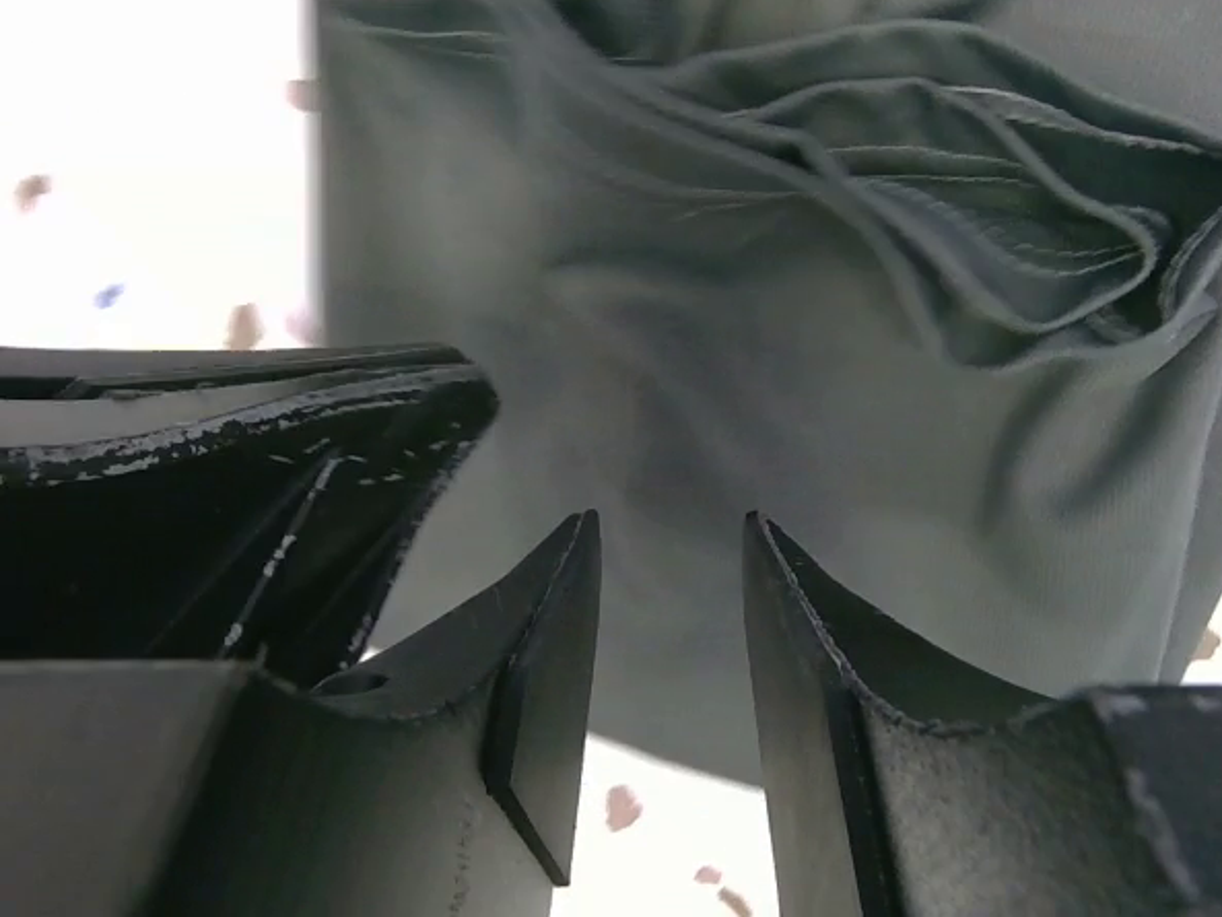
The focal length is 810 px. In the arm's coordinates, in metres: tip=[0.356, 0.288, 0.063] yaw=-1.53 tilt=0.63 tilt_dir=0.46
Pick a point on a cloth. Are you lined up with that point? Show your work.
Cloth: at (940, 170)
Where the gripper would land, going straight down: (719, 463)
Gap right in the picture ≈ 0.043 m
Gap up in the picture ≈ 0.064 m
Picture right, in the arm's axes = (cos(yaw), sin(yaw)) = (cos(-1.53), sin(-1.53)) = (0.041, -0.999)
Picture up, in the arm's axes = (-sin(yaw), cos(yaw)) = (0.999, 0.041)
Move = gap right * picture right + gap up * picture up = 0.043 * (0.041, -0.999) + 0.064 * (0.999, 0.041) = (0.066, -0.040) m
Goal = tip + move = (0.356, 0.288) + (0.066, -0.040) = (0.422, 0.248) m
Distance to move = sqrt(0.066^2 + (-0.040)^2) = 0.077 m
Lined up (within 0.02 m)? 0.077 >= 0.02, so no
